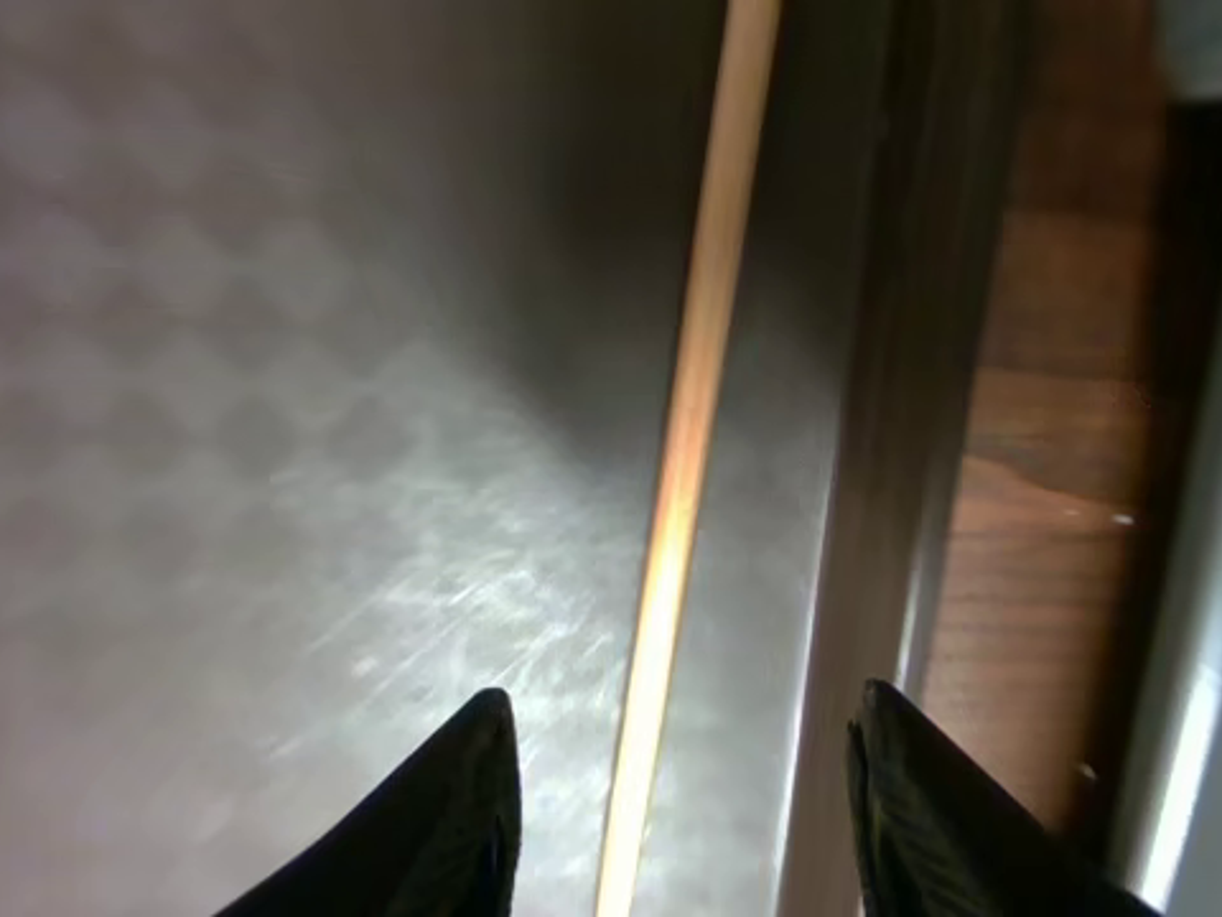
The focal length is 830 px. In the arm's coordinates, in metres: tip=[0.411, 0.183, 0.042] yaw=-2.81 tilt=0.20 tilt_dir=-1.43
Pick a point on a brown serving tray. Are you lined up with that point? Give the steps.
Brown serving tray: at (197, 385)
Where the gripper would land: (659, 597)
Gap right in the picture ≈ -0.073 m
Gap up in the picture ≈ 0.036 m
Picture right, in the arm's axes = (cos(yaw), sin(yaw)) = (cos(-2.81), sin(-2.81)) = (-0.946, -0.326)
Picture up, in the arm's axes = (-sin(yaw), cos(yaw)) = (0.326, -0.946)
Move = gap right · picture right + gap up · picture up = -0.073 · (-0.946, -0.326) + 0.036 · (0.326, -0.946) = (0.081, -0.010) m
New position = tip + move = (0.411, 0.183) + (0.081, -0.010) = (0.492, 0.173) m
Length of the move = √(0.081² + (-0.010)²) = 0.082 m
Lined up (within 0.02 m)? 0.082 ≥ 0.02, so no
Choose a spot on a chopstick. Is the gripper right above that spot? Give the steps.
Chopstick: at (683, 482)
Where the gripper would land: (659, 597)
Gap right in the picture ≈ 0.004 m
Gap up in the picture ≈ 0.021 m
Picture right, in the arm's axes = (cos(yaw), sin(yaw)) = (cos(-2.81), sin(-2.81)) = (-0.946, -0.326)
Picture up, in the arm's axes = (-sin(yaw), cos(yaw)) = (0.326, -0.946)
Move = gap right · picture right + gap up · picture up = 0.004 · (-0.946, -0.326) + 0.021 · (0.326, -0.946) = (0.003, -0.021) m
New position = tip + move = (0.411, 0.183) + (0.003, -0.021) = (0.414, 0.162) m
Length of the move = √(0.003² + (-0.021)²) = 0.021 m
Lined up (within 0.02 m)? 0.021 ≥ 0.02, so no
